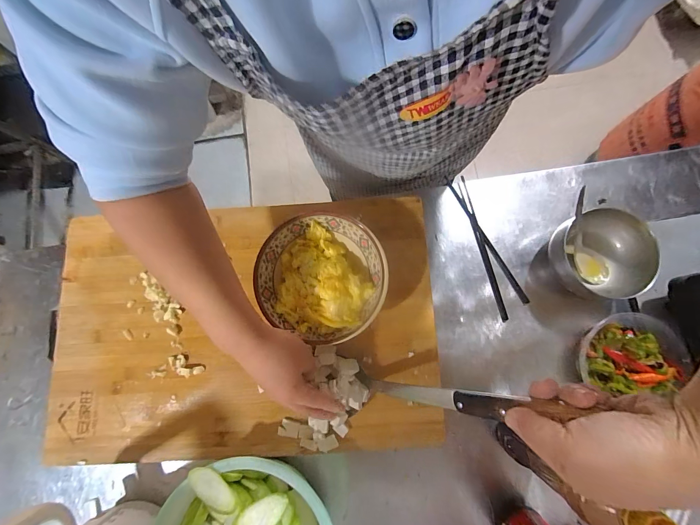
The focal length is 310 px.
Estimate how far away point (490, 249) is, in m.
0.495
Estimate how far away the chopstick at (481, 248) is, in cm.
49.4
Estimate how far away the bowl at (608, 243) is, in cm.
45.6
